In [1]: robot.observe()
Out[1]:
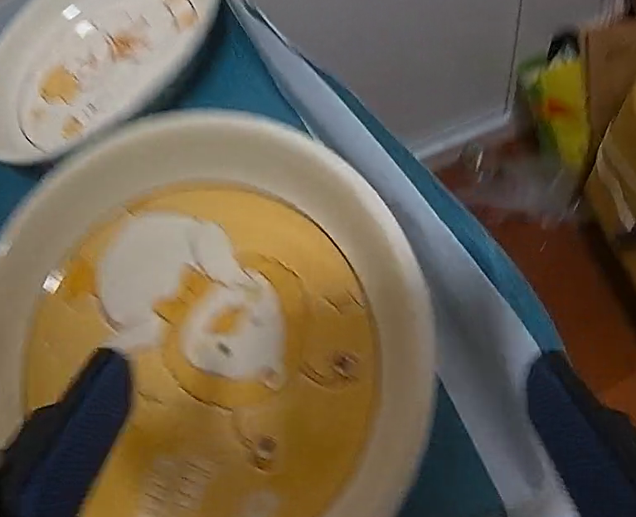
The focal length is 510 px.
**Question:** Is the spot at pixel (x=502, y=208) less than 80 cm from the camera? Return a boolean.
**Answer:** False

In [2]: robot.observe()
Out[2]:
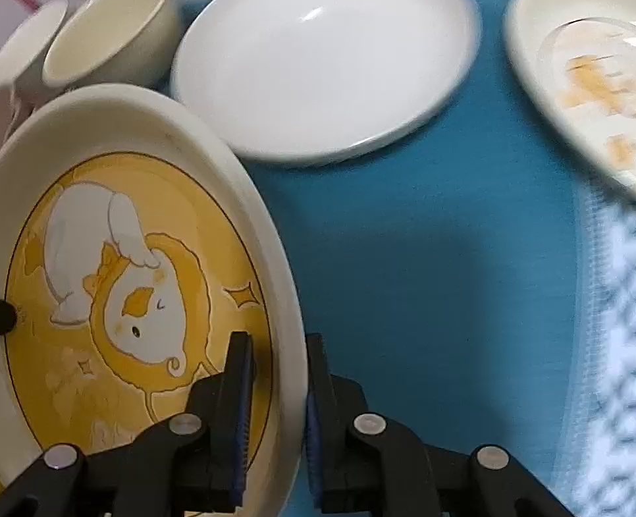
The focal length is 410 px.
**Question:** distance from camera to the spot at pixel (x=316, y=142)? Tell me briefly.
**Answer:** Close to 21 cm.

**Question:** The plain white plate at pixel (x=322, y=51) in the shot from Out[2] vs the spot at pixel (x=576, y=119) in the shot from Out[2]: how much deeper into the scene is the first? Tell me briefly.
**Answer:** Something like 6 cm.

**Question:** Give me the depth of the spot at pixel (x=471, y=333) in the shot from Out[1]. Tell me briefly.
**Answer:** Around 20 cm.

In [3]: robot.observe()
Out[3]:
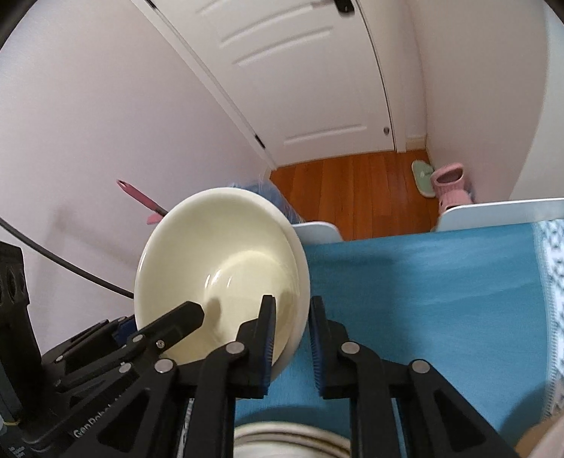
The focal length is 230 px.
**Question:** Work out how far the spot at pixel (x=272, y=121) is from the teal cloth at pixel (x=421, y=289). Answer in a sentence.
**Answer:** I'd say 132 cm.

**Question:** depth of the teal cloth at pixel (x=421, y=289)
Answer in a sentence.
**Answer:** It's 19 cm away.

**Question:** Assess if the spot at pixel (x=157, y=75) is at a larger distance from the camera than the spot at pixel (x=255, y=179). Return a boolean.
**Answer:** False

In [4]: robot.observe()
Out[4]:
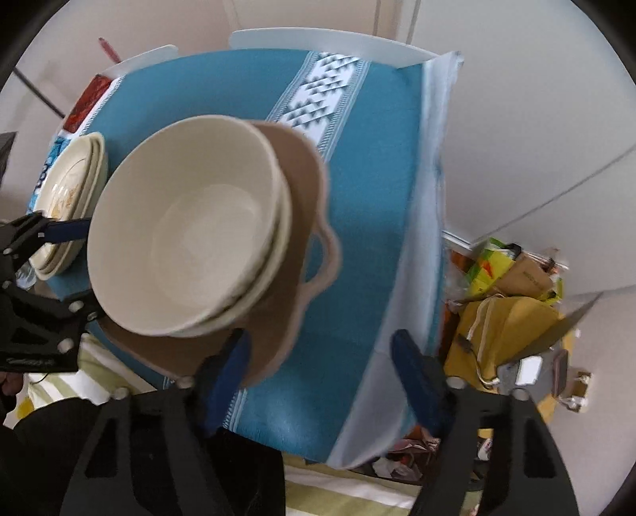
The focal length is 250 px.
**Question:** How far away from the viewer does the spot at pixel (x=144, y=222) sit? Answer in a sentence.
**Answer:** It's about 13 cm away.

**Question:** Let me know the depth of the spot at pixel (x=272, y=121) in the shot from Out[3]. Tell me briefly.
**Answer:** Approximately 129 cm.

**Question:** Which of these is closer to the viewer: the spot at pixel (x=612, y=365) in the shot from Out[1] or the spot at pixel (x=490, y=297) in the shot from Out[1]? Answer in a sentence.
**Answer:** The spot at pixel (x=490, y=297) in the shot from Out[1] is nearer the lens.

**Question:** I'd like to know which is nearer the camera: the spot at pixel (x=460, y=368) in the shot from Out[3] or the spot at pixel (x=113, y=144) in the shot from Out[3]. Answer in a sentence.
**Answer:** It's the spot at pixel (x=460, y=368) in the shot from Out[3].

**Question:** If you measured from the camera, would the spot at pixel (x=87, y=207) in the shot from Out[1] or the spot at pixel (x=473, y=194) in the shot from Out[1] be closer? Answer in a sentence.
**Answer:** That's the spot at pixel (x=87, y=207) in the shot from Out[1].

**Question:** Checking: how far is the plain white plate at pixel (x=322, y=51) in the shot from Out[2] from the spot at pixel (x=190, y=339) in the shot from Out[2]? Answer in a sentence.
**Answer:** They're about 20 cm apart.

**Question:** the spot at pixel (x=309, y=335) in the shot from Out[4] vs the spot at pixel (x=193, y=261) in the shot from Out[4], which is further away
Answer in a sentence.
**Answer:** The spot at pixel (x=309, y=335) in the shot from Out[4] sits farther back.

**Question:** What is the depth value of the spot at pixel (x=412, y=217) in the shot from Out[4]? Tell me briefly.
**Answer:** Roughly 17 cm from the viewpoint.

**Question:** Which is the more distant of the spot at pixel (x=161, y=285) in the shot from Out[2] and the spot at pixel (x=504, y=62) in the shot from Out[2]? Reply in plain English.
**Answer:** Looks like the spot at pixel (x=504, y=62) in the shot from Out[2].

